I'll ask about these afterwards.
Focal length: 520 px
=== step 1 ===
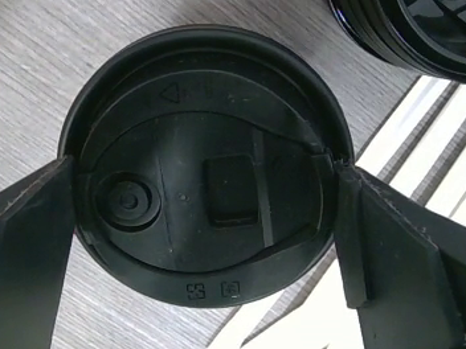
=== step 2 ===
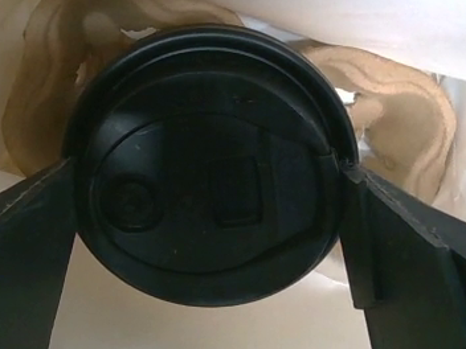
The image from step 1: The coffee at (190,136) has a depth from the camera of 13.4 cm.
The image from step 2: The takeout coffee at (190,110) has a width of 7.8 cm.
